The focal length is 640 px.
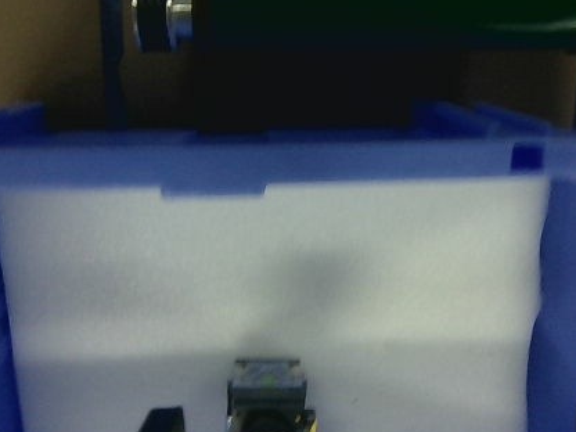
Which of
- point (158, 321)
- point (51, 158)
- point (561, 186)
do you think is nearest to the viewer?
point (51, 158)

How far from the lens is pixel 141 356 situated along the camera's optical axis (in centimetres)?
32.3

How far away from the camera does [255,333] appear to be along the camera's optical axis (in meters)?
0.323

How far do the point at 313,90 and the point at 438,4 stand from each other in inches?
3.53

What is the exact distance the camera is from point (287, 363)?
32.0cm

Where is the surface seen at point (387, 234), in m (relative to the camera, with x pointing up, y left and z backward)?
(-0.009, -0.048, -0.312)

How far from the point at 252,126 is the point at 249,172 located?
13.5 cm

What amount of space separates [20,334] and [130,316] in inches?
2.01

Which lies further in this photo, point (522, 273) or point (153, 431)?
point (522, 273)

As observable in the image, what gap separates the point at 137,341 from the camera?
321 millimetres

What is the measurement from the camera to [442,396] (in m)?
0.333

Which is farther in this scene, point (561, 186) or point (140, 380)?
point (140, 380)

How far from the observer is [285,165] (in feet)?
0.611

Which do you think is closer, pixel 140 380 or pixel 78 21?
pixel 78 21

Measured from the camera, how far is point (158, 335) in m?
0.320

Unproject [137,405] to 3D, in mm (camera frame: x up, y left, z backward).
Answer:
(-94, 74, -330)

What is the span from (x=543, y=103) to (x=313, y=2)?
14.8 cm

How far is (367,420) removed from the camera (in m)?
0.336

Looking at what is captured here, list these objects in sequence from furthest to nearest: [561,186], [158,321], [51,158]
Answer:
[158,321], [561,186], [51,158]

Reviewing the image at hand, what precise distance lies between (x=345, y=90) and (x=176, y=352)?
0.501ft

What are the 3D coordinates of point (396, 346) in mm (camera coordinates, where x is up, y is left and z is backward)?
(-66, -55, -326)

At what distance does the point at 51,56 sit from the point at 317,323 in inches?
7.10

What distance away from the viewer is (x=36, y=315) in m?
0.313
